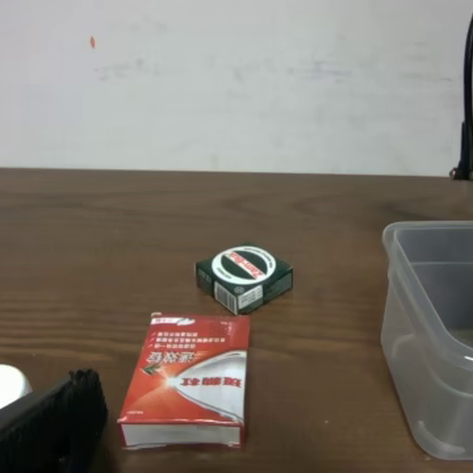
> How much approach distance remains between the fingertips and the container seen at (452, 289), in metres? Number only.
0.220
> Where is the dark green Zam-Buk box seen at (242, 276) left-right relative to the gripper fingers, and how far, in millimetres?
left by 46
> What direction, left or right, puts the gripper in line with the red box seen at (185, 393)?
left
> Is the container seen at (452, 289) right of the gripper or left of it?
right
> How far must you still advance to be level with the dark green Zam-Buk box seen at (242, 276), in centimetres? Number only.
24.0
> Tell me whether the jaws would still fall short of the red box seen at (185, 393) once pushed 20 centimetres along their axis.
no
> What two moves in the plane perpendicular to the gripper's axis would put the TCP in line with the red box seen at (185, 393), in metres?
left by 0.066, then down by 0.124
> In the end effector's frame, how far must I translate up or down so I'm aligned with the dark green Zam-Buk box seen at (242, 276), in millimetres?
down by 117
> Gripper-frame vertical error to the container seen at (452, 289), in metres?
down by 0.117
